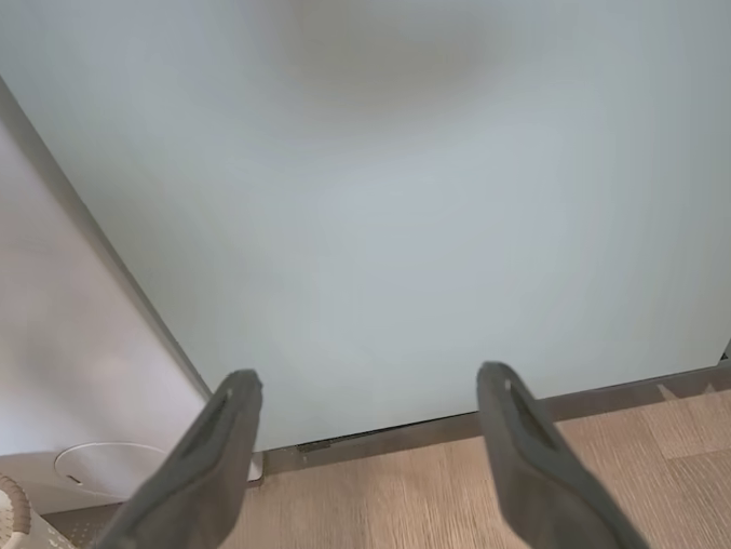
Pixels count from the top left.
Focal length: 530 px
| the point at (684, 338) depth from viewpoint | 41 centimetres |
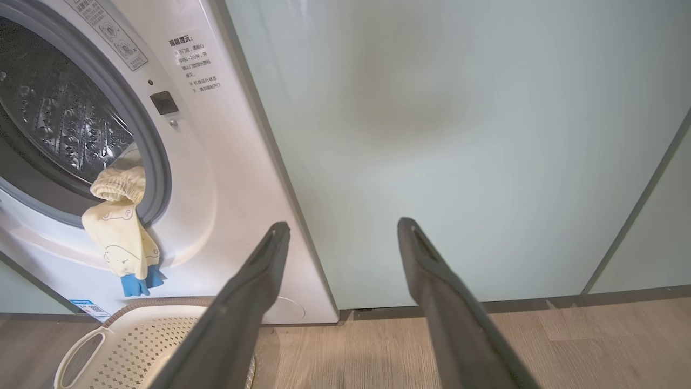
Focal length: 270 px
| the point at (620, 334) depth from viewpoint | 44 centimetres |
